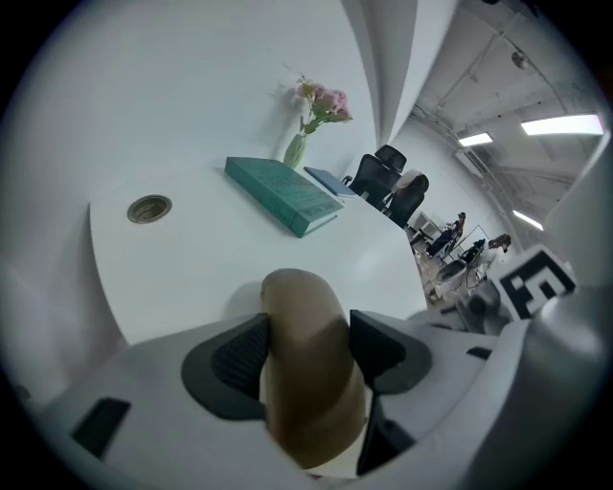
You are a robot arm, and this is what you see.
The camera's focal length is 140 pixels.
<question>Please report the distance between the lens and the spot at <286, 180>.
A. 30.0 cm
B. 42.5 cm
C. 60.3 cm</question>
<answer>A</answer>
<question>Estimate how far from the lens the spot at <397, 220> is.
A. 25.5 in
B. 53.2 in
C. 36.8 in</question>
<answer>B</answer>
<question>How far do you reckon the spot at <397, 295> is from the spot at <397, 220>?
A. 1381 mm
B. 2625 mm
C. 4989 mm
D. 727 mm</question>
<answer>A</answer>
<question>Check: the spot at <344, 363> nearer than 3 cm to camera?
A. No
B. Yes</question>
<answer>A</answer>
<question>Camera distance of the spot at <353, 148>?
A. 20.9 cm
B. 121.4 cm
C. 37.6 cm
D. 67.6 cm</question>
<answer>B</answer>
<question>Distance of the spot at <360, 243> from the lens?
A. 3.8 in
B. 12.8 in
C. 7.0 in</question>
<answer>B</answer>
